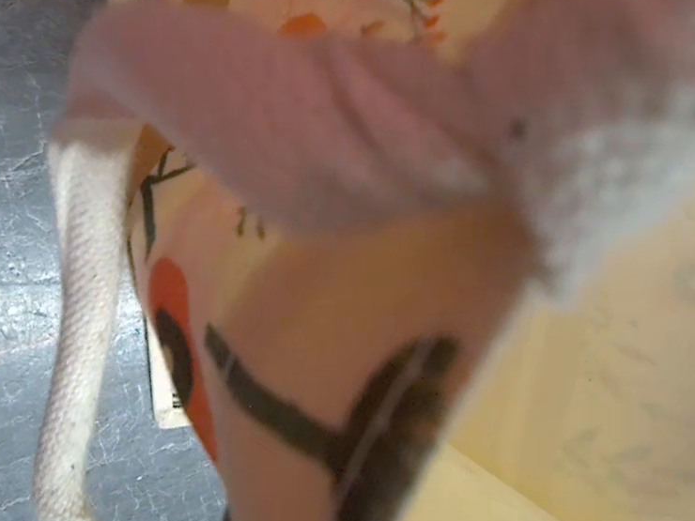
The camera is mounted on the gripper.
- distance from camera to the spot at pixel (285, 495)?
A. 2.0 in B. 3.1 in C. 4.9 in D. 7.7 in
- B. 3.1 in
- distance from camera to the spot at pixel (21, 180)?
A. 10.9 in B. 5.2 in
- A. 10.9 in
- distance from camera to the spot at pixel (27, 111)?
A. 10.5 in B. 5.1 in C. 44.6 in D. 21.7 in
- A. 10.5 in
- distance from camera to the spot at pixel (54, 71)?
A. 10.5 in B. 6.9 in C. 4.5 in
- A. 10.5 in
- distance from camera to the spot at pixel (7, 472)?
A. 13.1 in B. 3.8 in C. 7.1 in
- A. 13.1 in
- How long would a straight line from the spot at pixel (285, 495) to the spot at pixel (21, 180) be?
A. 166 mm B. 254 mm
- B. 254 mm
